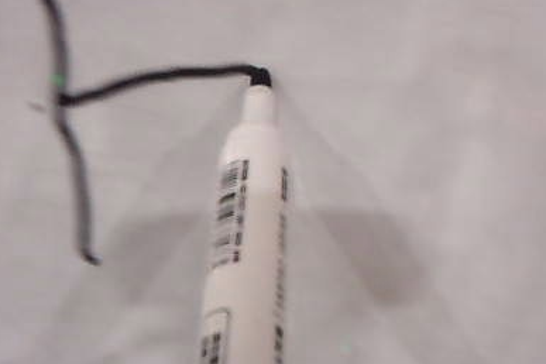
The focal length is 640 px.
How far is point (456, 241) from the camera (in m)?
0.161
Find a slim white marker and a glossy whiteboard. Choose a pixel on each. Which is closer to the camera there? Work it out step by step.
Slim white marker: at (239, 329), depth ~ 10.3 cm
Glossy whiteboard: at (510, 188), depth ~ 15.4 cm
Comparison: 10.3 < 15.4
Closer to the camera: slim white marker
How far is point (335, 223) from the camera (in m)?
0.161
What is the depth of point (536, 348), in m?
0.173
